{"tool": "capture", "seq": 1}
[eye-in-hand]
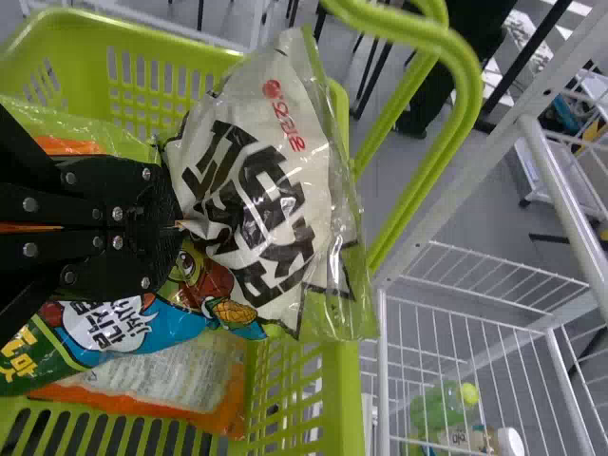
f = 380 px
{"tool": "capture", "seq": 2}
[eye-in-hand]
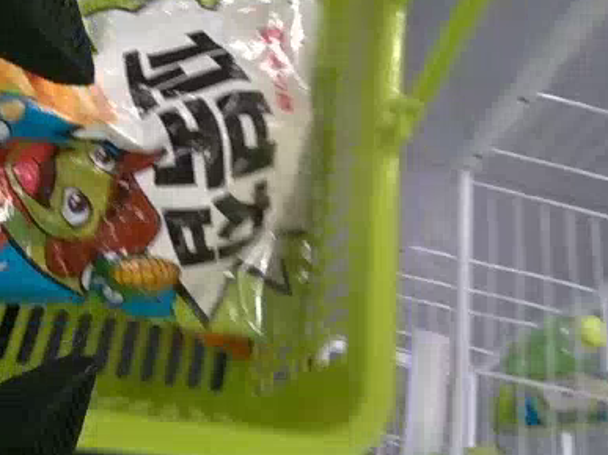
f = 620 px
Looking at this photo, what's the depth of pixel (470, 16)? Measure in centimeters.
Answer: Around 17.1 centimeters
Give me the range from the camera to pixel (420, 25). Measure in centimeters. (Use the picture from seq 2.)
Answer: Around 157.1 centimeters
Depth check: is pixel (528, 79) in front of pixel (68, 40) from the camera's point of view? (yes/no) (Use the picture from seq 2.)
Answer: No
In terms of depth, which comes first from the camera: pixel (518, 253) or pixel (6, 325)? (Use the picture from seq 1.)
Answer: Pixel (6, 325)
